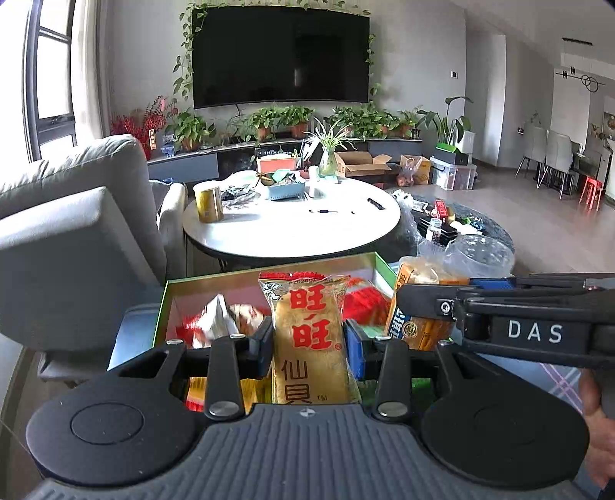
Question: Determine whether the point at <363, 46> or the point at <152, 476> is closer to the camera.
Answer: the point at <152, 476>

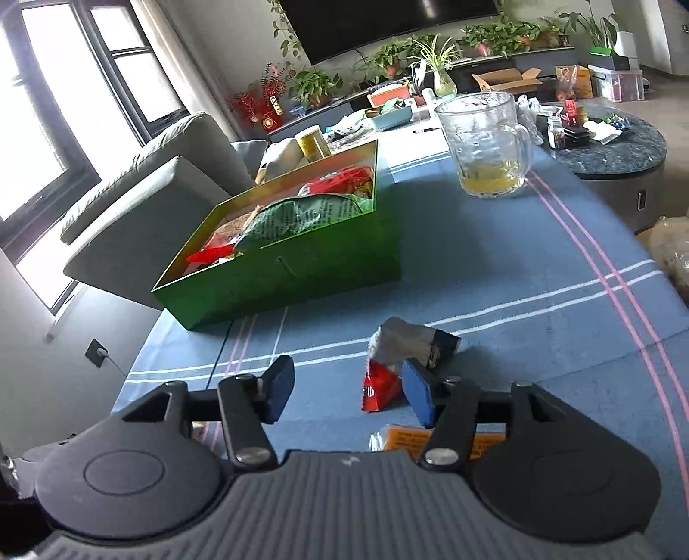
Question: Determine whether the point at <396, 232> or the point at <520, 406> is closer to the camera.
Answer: the point at <520, 406>

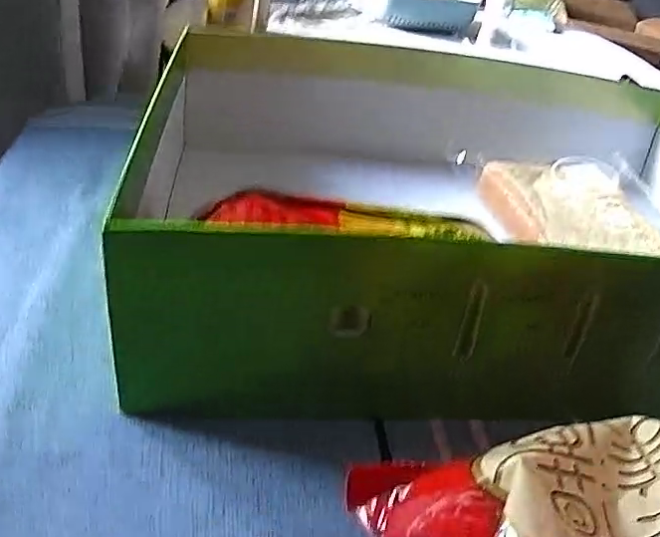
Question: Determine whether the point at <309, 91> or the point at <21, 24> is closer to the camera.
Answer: the point at <309, 91>

